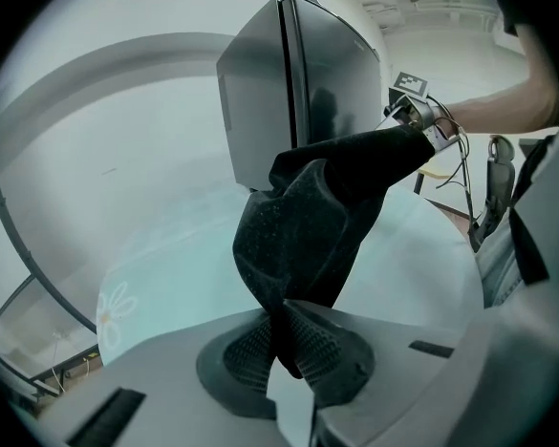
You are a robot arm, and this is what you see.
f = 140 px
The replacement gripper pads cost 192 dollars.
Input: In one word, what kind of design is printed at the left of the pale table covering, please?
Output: Flower
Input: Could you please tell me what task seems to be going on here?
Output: Handling a piece of black fabric
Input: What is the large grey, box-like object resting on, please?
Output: A pale covered table
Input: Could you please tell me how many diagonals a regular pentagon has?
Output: Five diagonals
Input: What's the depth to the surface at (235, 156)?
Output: About 19 inches
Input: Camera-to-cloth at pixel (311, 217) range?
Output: About 4 inches
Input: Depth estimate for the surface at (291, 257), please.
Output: About 4 inches
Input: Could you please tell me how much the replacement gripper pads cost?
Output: 192 dollars
